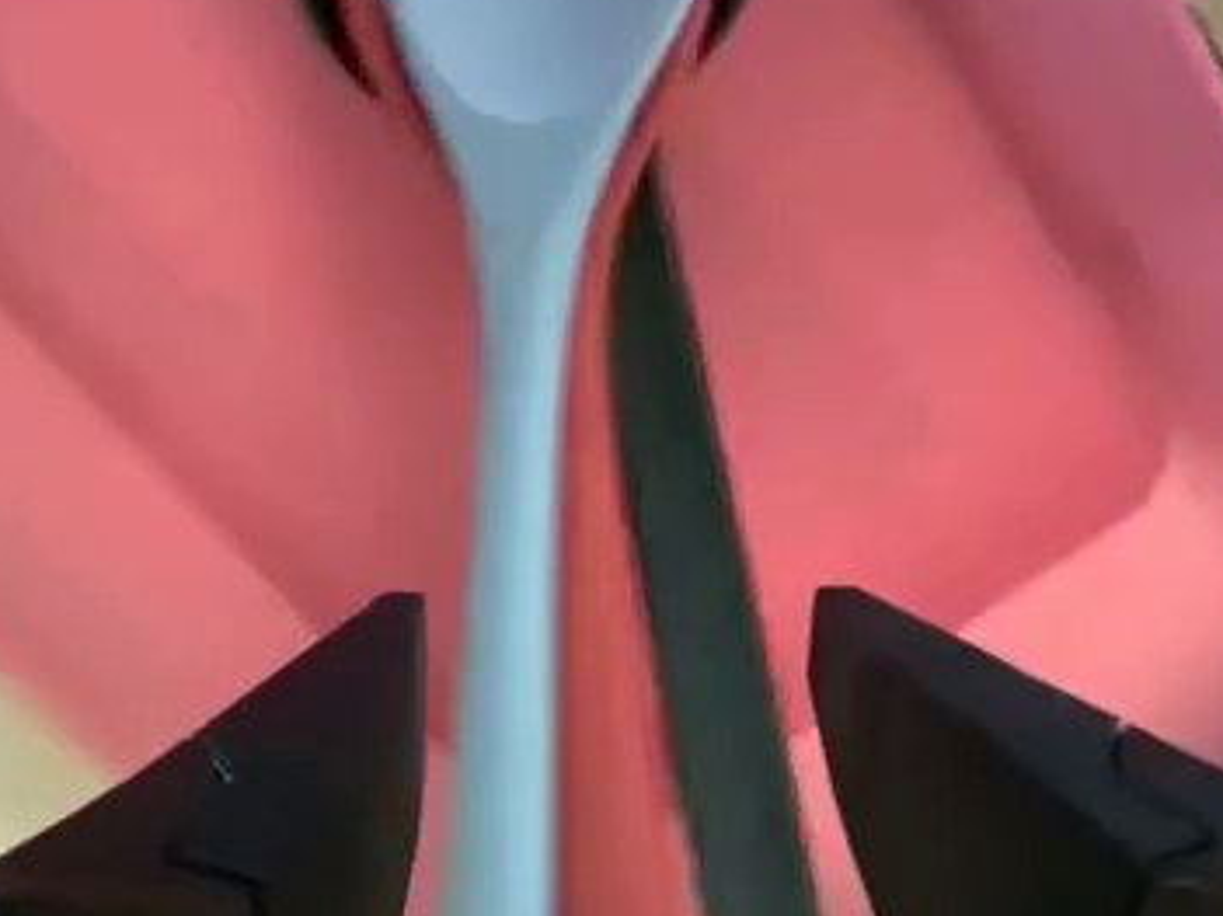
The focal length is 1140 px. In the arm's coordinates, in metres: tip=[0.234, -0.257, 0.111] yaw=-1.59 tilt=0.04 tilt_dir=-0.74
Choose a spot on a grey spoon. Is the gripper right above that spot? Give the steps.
Grey spoon: at (510, 252)
Where the gripper would land: (591, 429)
Offset right in the image ≈ -0.013 m
Offset up in the image ≈ 0.027 m
Image right, in the arm's axes = (cos(yaw), sin(yaw)) = (cos(-1.59), sin(-1.59)) = (-0.019, -1.000)
Image up, in the arm's axes = (-sin(yaw), cos(yaw)) = (1.000, -0.019)
Move = offset right * image right + offset up * image up = -0.013 * (-0.019, -1.000) + 0.027 * (1.000, -0.019) = (0.027, 0.012) m
New position = tip + move = (0.234, -0.257) + (0.027, 0.012) = (0.261, -0.245) m
Distance to move = sqrt(0.027^2 + 0.012^2) = 0.030 m
Lined up (within 0.02 m)? 0.030 >= 0.02, so no
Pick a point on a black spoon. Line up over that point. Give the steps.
Black spoon: at (698, 621)
Where the gripper would land: (591, 429)
Offset right in the image ≈ 0.018 m
Offset up in the image ≈ -0.032 m
Image right, in the arm's axes = (cos(yaw), sin(yaw)) = (cos(-1.59), sin(-1.59)) = (-0.019, -1.000)
Image up, in the arm's axes = (-sin(yaw), cos(yaw)) = (1.000, -0.019)
Move = offset right * image right + offset up * image up = 0.018 * (-0.019, -1.000) + (-0.032) * (1.000, -0.019) = (-0.032, -0.017) m
New position = tip + move = (0.234, -0.257) + (-0.032, -0.017) = (0.202, -0.274) m
Distance to move = sqrt((-0.032)^2 + (-0.017)^2) = 0.036 m
Lined up to begin with (within 0.02 m)? 0.036 >= 0.02, so no
